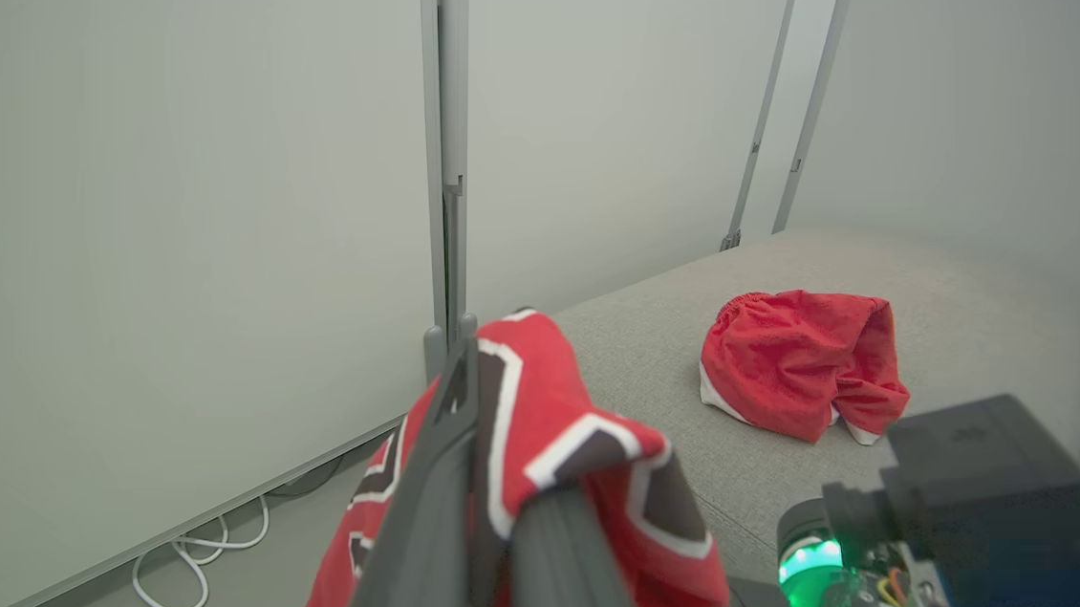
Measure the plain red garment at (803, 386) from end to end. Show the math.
Physical size ~ 13.3 cm
Endpoints: (799, 439), (812, 294)
Size in pixels = sqrt((812 - 799)**2 + (439 - 294)**2) = 146 px
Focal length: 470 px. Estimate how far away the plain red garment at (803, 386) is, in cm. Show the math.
Depth = focal length * physical size / size in pixels = 470 * 13.3 / 146 = 42.8 cm
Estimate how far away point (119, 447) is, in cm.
56.9
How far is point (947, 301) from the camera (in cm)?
67.3
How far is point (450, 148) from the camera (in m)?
0.728
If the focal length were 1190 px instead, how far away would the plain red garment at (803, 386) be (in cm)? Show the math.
Depth = focal length * physical size / size in pixels = 1190 * 13.3 / 146 = 108.4 cm
